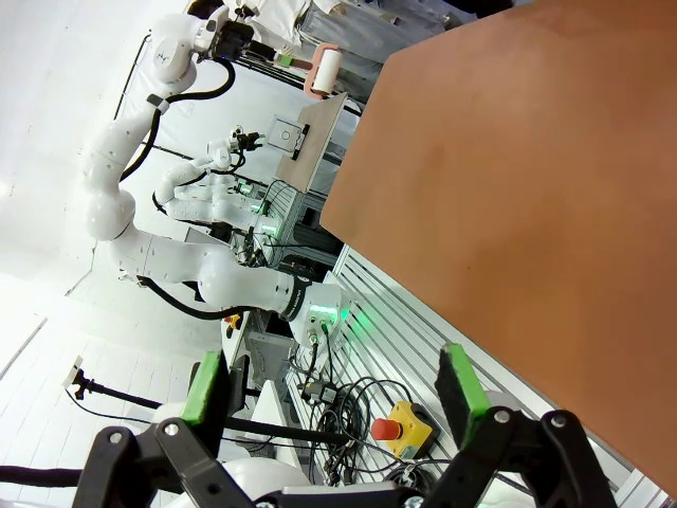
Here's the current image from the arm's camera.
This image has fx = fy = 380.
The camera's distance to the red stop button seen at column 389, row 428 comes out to fifty-nine centimetres.
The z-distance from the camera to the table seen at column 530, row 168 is forty-nine centimetres.
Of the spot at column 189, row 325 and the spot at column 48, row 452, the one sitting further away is the spot at column 189, row 325.
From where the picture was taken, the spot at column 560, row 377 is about thirty-six centimetres away.
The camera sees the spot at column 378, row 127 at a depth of one hundred four centimetres.
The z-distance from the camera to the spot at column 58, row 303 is three hundred one centimetres.
